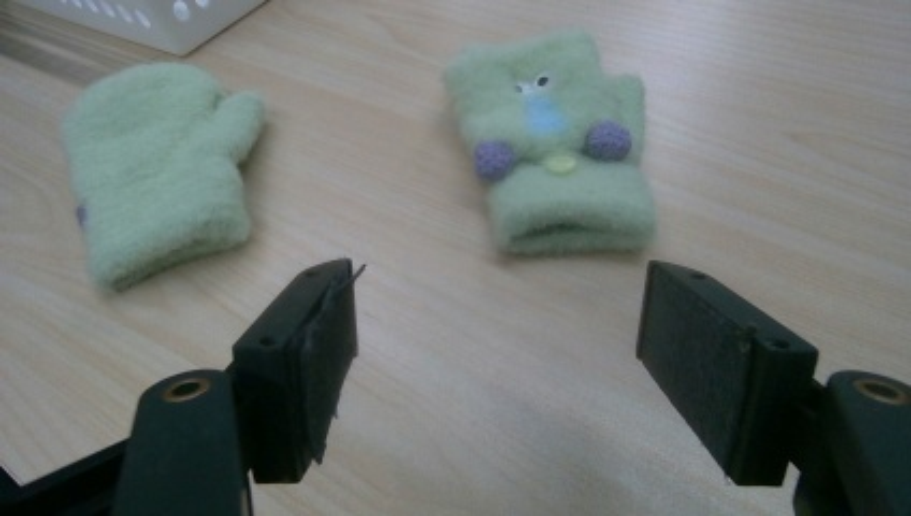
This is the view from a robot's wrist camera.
| gripper opening for the green felt toy at pixel <160, 134> | 70 mm |
| distance from the white basket at pixel <172, 26> to the green felt toy at pixel <160, 134> | 93 mm |
| the green felt toy at pixel <160, 134> vs the white basket nearer | the green felt toy |
